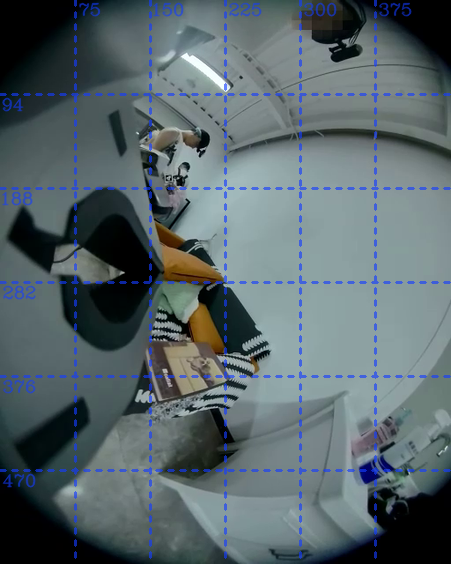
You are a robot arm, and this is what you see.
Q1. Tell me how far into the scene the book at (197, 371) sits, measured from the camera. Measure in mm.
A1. 315mm

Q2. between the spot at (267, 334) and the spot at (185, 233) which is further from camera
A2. The spot at (185, 233)

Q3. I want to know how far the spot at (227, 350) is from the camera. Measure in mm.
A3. 669mm

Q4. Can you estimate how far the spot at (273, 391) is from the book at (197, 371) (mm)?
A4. 503mm

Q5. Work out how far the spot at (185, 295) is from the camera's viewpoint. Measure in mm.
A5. 711mm

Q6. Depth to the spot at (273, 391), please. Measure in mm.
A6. 527mm

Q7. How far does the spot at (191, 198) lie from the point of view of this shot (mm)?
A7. 2869mm

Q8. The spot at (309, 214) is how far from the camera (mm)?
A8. 775mm

